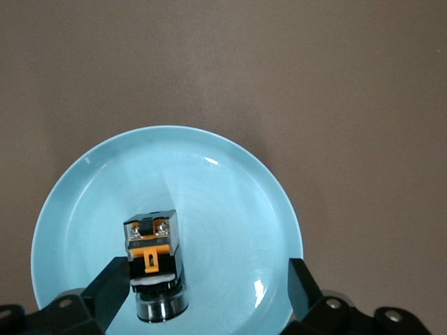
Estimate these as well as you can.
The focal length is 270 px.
1. How far are you from the orange switch at pixel (x=154, y=262)? Measure from the fingertips. Roughly is fine.
3 cm
